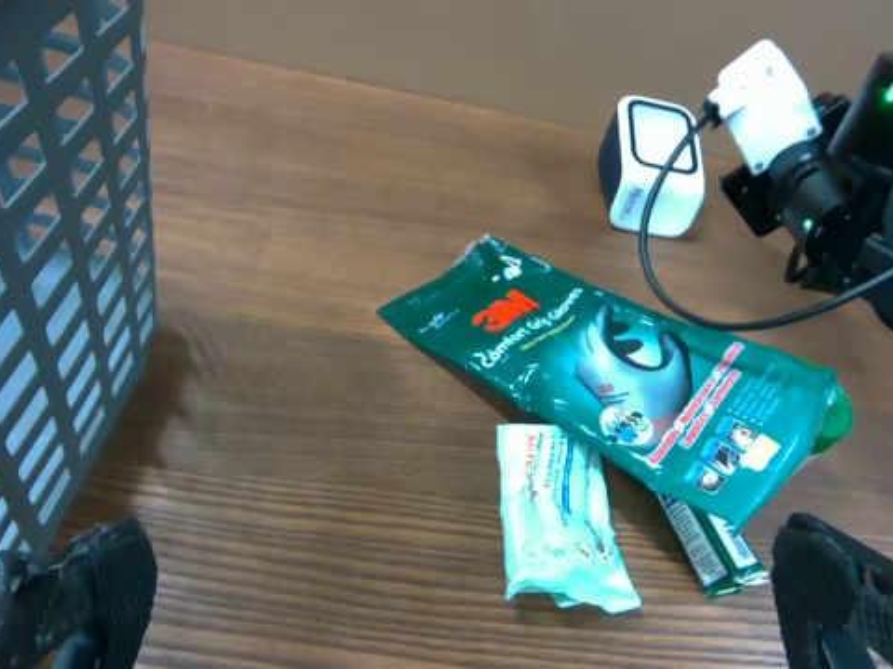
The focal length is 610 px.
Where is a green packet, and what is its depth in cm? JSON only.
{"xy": [694, 402], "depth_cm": 37.3}
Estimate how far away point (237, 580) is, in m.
0.319
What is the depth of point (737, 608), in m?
0.371
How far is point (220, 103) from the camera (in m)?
0.607
